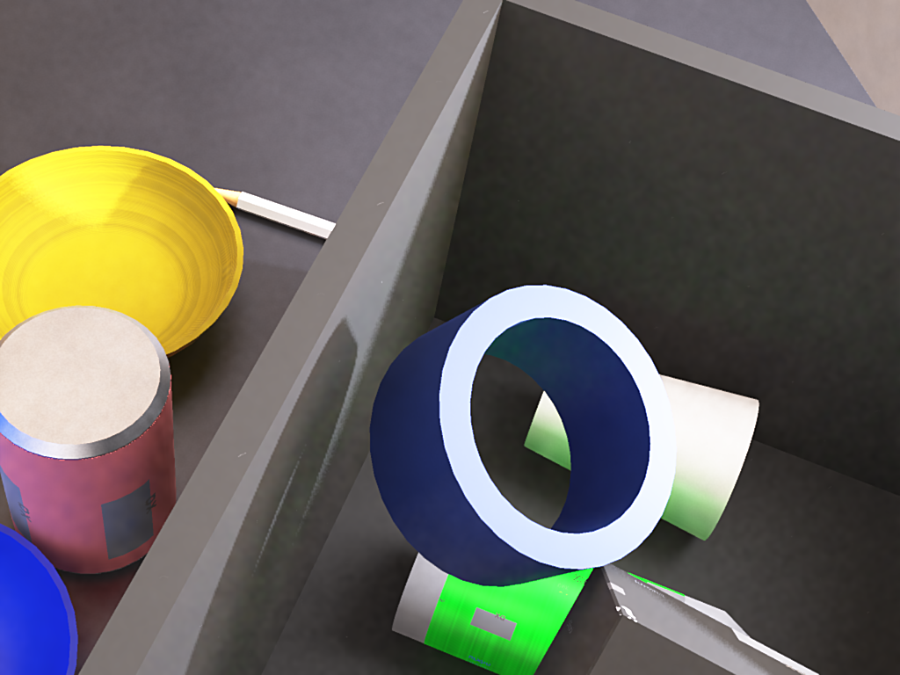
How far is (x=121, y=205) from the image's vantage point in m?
0.736

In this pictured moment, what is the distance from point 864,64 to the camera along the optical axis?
1902mm

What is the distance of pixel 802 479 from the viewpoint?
0.705 m

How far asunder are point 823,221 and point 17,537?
1.206ft

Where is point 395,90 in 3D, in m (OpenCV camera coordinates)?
(-0.033, -0.147, 0.829)

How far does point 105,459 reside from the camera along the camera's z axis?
547mm

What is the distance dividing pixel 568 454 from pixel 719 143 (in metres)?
0.164

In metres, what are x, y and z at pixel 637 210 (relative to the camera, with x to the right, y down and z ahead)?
(0.084, -0.057, 0.620)

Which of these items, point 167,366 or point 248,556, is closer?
point 248,556

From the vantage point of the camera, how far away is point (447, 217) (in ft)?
2.099

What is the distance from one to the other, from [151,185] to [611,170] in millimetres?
260

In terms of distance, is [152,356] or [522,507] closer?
[152,356]

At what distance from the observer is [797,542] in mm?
683

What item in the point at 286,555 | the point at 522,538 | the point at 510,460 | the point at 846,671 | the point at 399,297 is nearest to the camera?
the point at 522,538

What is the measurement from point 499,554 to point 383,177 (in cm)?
13.8

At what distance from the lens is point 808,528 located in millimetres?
689

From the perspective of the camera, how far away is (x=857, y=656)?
65.2 cm

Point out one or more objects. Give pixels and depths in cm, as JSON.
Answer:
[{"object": "bowl", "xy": [117, 241], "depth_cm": 73.1}, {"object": "can", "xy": [86, 437], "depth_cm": 54.2}]
